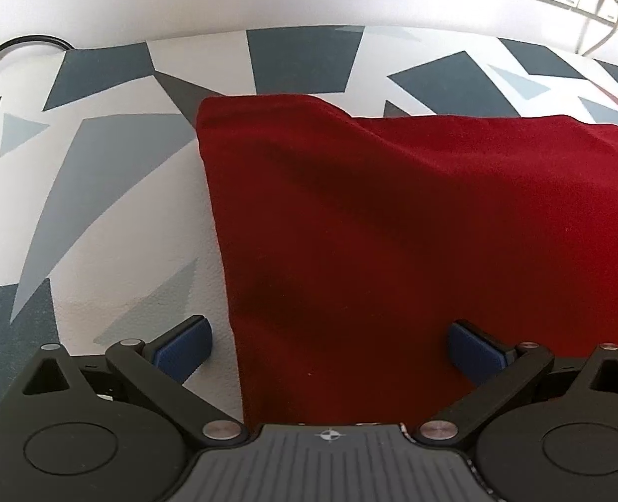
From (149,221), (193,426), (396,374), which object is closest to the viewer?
(193,426)

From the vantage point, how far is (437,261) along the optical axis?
15.7 centimetres

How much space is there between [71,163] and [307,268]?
0.183 meters

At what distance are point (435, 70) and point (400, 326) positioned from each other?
23.2 cm

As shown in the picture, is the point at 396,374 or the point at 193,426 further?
the point at 396,374

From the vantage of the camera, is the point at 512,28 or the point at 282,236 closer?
the point at 282,236

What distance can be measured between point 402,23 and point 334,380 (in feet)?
1.127

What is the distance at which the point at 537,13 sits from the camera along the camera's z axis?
11.92 inches

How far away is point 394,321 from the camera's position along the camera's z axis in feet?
0.475

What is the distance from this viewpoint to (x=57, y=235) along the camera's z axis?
0.600 ft

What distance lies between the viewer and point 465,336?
0.404 ft

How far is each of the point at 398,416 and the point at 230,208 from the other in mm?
113

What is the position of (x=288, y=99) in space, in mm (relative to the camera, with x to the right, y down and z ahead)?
(-12, -82, 190)

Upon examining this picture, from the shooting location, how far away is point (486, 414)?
2.54 inches

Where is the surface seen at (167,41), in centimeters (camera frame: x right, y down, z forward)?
(-13.3, -19.0, 28.4)

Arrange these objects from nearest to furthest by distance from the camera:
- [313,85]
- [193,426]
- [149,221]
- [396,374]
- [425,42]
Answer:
1. [193,426]
2. [396,374]
3. [149,221]
4. [313,85]
5. [425,42]

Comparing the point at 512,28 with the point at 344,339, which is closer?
the point at 344,339

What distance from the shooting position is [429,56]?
0.284 meters

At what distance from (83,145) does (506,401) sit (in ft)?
0.892

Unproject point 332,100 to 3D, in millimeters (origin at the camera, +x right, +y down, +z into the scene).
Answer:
(16, -103, 241)

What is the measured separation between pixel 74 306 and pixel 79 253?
0.104ft

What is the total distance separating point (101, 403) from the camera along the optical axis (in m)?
0.064

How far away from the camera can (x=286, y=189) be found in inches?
6.57
